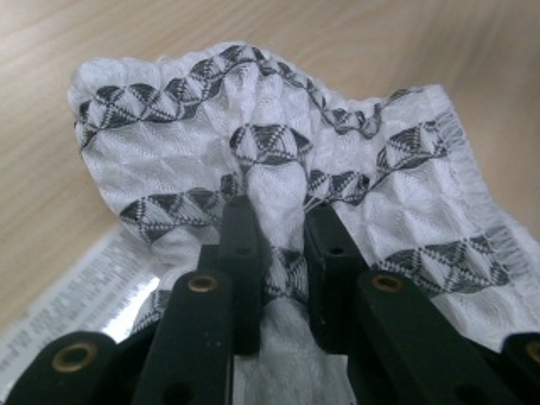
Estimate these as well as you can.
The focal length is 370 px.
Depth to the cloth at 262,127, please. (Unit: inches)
The cloth at 262,127 sits about 3.4 inches away.

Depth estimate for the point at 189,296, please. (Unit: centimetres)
Roughly 6.4 centimetres.

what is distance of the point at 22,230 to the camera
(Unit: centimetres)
The depth is 11.7 centimetres.

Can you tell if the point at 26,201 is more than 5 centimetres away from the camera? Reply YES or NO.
YES

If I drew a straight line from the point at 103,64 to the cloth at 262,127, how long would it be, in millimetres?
That's roughly 42 millimetres.

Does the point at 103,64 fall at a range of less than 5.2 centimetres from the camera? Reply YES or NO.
NO

